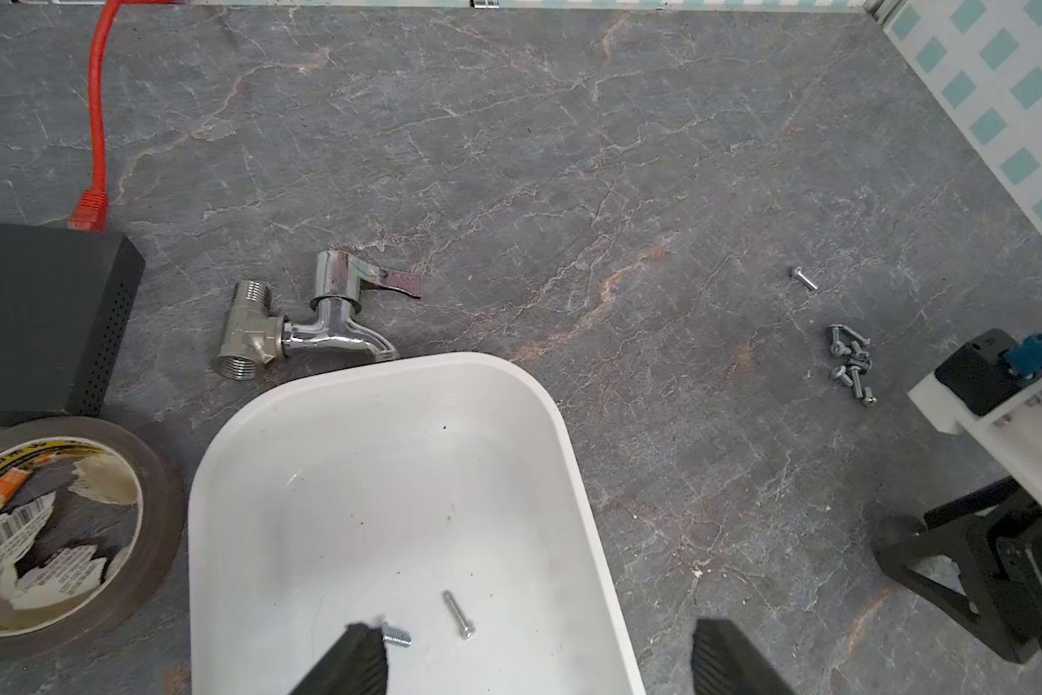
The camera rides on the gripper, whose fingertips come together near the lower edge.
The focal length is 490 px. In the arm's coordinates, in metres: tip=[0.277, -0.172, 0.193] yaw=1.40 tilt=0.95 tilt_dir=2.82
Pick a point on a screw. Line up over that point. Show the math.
Screw: at (464, 624)
Going straight down, the gripper lands at: (460, 646)
Error right in the image ≈ 0.001 m
Error up in the image ≈ 0.009 m
Image right, in the arm's axes = (cos(yaw), sin(yaw)) = (cos(1.40), sin(1.40)) = (0.170, 0.985)
Image up, in the arm's axes = (-sin(yaw), cos(yaw)) = (-0.985, 0.170)
Move = error right * image right + error up * image up = 0.001 * (0.170, 0.985) + 0.009 * (-0.985, 0.170) = (-0.009, 0.003) m
New position = tip + move = (0.277, -0.172) + (-0.009, 0.003) = (0.268, -0.169) m
Distance to move = sqrt((-0.009)^2 + 0.003^2) = 0.009 m
Lined up already (within 0.02 m)? 0.009 < 0.02, so yes
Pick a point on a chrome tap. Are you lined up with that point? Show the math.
Chrome tap: at (258, 334)
Going straight down, the gripper lands at: (460, 646)
Error right in the image ≈ -0.122 m
Error up in the image ≈ 0.144 m
Image right, in the arm's axes = (cos(yaw), sin(yaw)) = (cos(1.40), sin(1.40)) = (0.170, 0.985)
Image up, in the arm's axes = (-sin(yaw), cos(yaw)) = (-0.985, 0.170)
Move = error right * image right + error up * image up = -0.122 * (0.170, 0.985) + 0.144 * (-0.985, 0.170) = (-0.163, -0.096) m
New position = tip + move = (0.277, -0.172) + (-0.163, -0.096) = (0.114, -0.268) m
Distance to move = sqrt((-0.163)^2 + (-0.096)^2) = 0.189 m
Lined up (within 0.02 m)? 0.189 >= 0.02, so no
